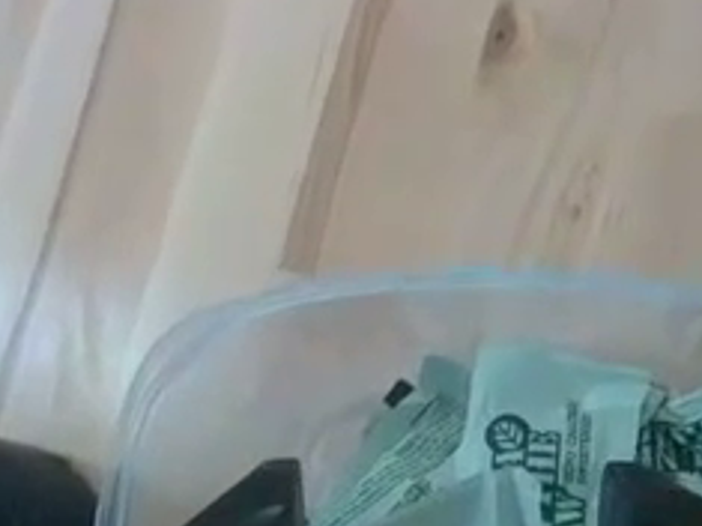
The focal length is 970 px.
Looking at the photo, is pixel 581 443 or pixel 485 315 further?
pixel 485 315

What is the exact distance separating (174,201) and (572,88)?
119 mm

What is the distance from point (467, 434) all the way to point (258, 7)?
0.509ft

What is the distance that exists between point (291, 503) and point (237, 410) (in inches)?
6.16

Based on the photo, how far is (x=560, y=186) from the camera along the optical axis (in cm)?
22.2

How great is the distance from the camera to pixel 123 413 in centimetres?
26.4

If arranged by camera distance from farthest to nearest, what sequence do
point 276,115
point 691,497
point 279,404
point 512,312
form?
point 276,115 > point 279,404 > point 512,312 > point 691,497

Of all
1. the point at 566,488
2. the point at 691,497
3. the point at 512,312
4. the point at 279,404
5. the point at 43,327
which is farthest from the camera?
the point at 43,327

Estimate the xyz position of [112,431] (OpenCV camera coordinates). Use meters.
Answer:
(-0.066, 0.047, 0.267)

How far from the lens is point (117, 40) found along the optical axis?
12.60 inches

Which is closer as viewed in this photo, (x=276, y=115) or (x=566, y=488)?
(x=566, y=488)

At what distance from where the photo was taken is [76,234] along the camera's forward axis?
0.985 feet

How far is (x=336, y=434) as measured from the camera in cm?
22.8

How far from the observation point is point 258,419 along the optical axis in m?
0.242

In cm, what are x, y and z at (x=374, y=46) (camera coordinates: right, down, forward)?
(0.6, -5.7, 26.4)

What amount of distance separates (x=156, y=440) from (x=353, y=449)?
0.063 metres

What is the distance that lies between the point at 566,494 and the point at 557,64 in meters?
0.106

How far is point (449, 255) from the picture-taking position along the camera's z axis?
230 millimetres

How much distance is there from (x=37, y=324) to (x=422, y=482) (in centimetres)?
14.8

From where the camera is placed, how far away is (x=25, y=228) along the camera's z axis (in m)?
0.313

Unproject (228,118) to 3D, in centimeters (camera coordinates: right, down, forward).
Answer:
(-3.5, -4.1, 28.3)

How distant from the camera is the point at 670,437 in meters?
0.178

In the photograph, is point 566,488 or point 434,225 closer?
point 566,488
